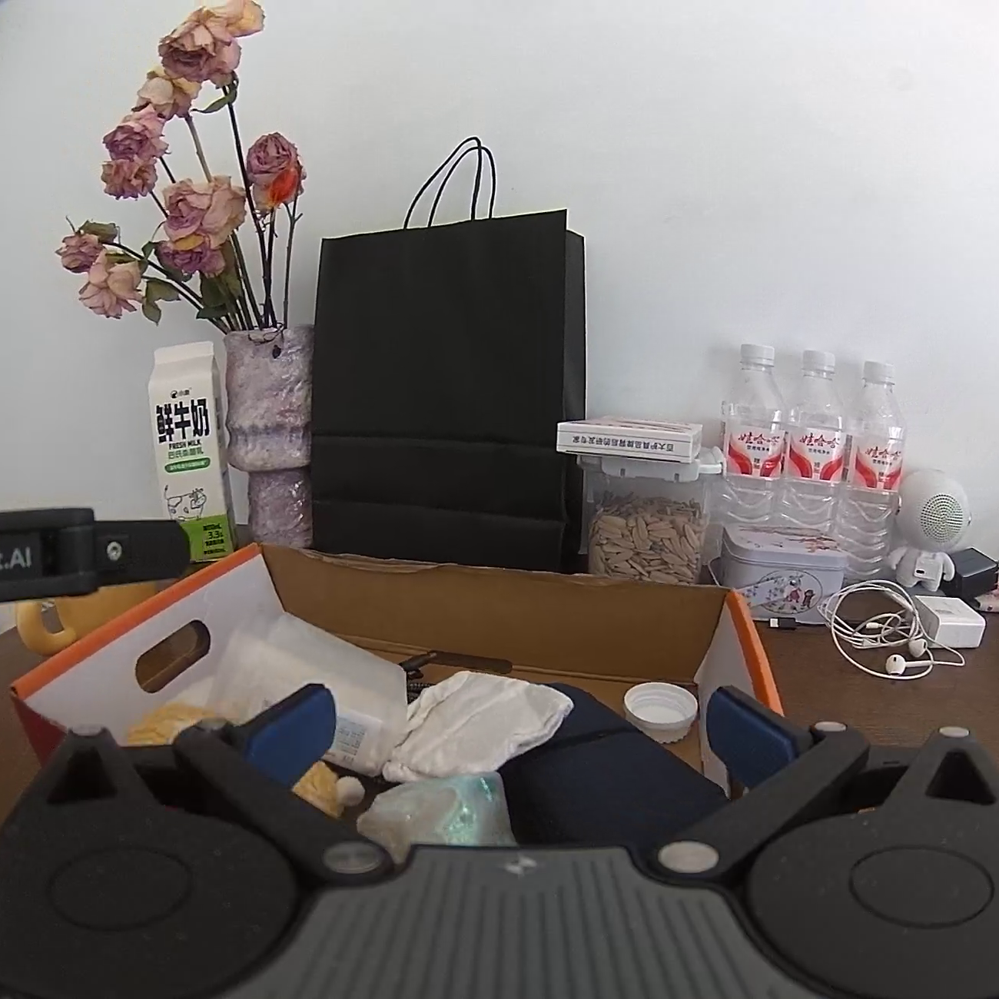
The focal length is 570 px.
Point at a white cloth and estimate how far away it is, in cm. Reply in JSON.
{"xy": [484, 723], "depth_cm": 23.7}
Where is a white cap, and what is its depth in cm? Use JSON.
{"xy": [661, 708], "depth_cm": 30.0}
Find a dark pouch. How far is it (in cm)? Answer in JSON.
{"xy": [615, 777], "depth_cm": 20.7}
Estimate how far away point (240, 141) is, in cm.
53.9
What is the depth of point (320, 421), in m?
0.521
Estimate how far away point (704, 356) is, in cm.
51.6
